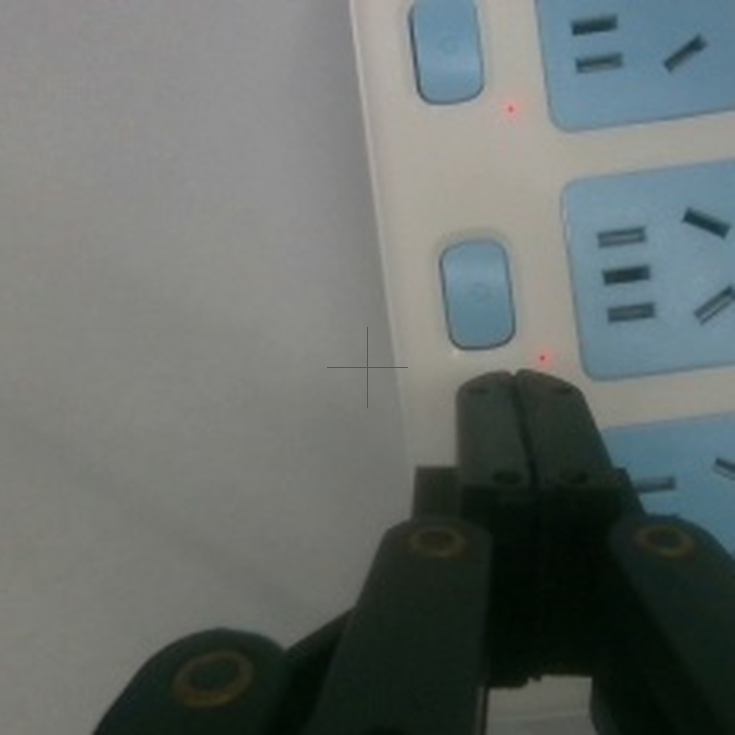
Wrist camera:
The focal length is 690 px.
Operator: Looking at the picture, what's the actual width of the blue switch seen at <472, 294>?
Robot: 1.1 centimeters
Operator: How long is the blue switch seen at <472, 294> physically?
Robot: 1.9 centimeters
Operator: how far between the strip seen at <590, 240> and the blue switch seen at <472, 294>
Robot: 2.2 centimeters
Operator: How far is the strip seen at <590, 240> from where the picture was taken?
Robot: 11.6 centimeters
